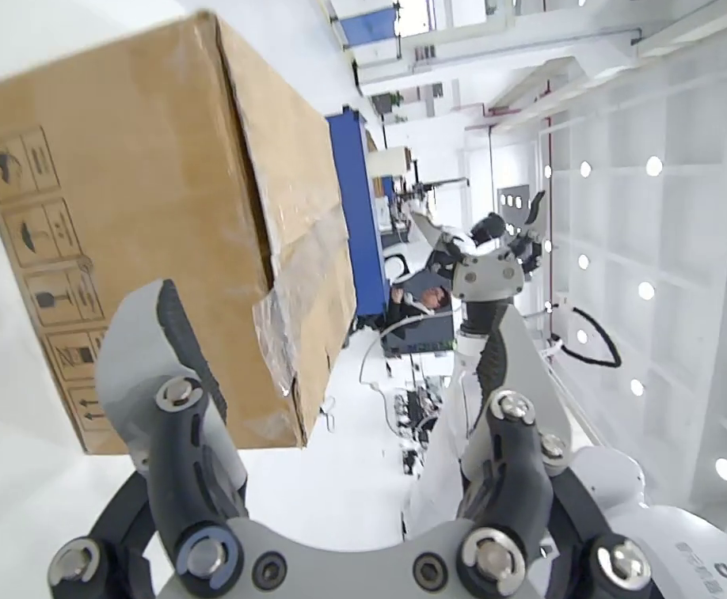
the spot at pixel (372, 40) further from lens than the spot at pixel (554, 50)
Answer:
Yes
what's the real distance the spot at pixel (357, 117) to the spot at pixel (622, 54)
Answer:
Around 5.77 m, point to point.
What's the camera's distance to the spot at pixel (357, 117)?
Answer:
The camera is 1.10 m from the spot at pixel (357, 117).
What's the camera's distance to the spot at pixel (622, 54)?
Answer:
Estimated at 4.91 m.
Depth comparison between the spot at pixel (77, 172) and the spot at pixel (588, 78): which is farther?
Answer:
I think the spot at pixel (588, 78).
In the actual world, the spot at pixel (554, 50) is how far from the spot at pixel (77, 172)?
Answer:
Close to 6.91 m.
Determine whether the spot at pixel (340, 134) is located at a distance greater than 0.5 m from the camera.
Answer:
Yes
Judging from the image, how far is the spot at pixel (588, 78) from the spot at pixel (372, 40)?
Answer:
Somewhere around 3.39 m.
